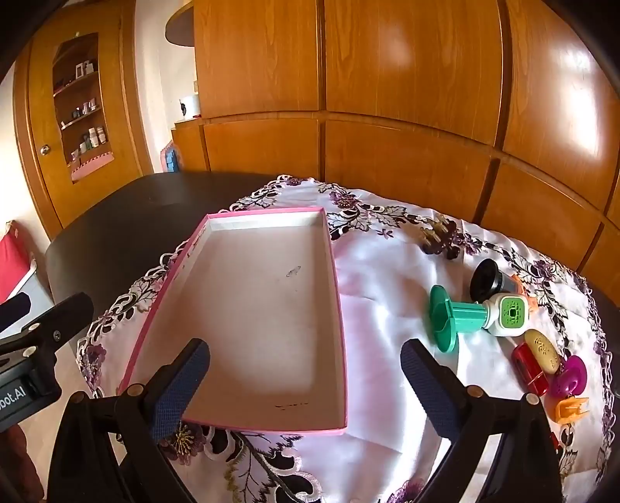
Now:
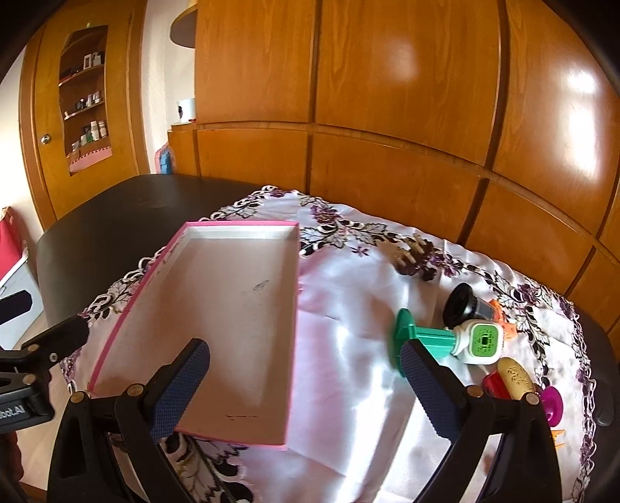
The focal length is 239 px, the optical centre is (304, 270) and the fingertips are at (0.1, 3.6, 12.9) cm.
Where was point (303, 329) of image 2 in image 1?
[344, 311]
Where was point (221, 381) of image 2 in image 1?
[263, 370]
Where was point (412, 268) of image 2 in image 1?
[438, 247]
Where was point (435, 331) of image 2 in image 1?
[467, 304]
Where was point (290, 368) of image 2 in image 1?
[339, 350]
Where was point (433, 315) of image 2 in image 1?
[462, 291]
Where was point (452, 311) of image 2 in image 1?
[479, 287]
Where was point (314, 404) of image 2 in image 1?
[364, 384]
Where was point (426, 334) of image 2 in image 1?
[460, 308]
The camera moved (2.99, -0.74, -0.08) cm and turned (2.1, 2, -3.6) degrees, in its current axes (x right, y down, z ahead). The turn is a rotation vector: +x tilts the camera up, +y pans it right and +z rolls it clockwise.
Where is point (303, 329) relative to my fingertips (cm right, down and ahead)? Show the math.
Same point in image 1: (344, 311)
Lens distortion: small
With the camera's turn undone = (344, 311) rotated by (-2.1, -2, 3.6) degrees = (333, 322)
Shift in x = 333 − 303 = 30 px
Pixels from centre = 333 − 304 = 29 px
Depth = (focal length × move right − pixels from centre × move ahead) ÷ shift = (239 × 2.99 − 29 × (-0.08)) ÷ 30 = (714.61 − (-2.32)) ÷ 30 = 716.93 ÷ 30 = 23.9 cm
Right of the camera = (x − centre x) × depth ÷ focal length = (303 − 304) × 23.9 ÷ 239 = -0.1 cm
Down from the camera = (y − centre y) × depth ÷ focal length = (329 − 270) × 23.9 ÷ 239 = 5.9 cm
From the fingertips = (right, down, depth) − fingertips = (-0.1, 5.9, 23.9) − (0.1, 3.6, 12.9) = (-0.2, 2.3, 11.0) cm
Between the fingers? no
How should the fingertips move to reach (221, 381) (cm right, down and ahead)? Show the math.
Same point in image 1: (263, 370)
Lens distortion: too large to triangulate
Estimated depth ≈ 19.3 cm
Right of the camera ≈ -7.7 cm
Down from the camera ≈ 10.2 cm
From the fingertips = (right, down, depth) − fingertips = (-7.7, 10.2, 19.3) − (0.1, 3.6, 12.9) = (-7.8, 6.6, 6.4) cm
Between the fingers? no
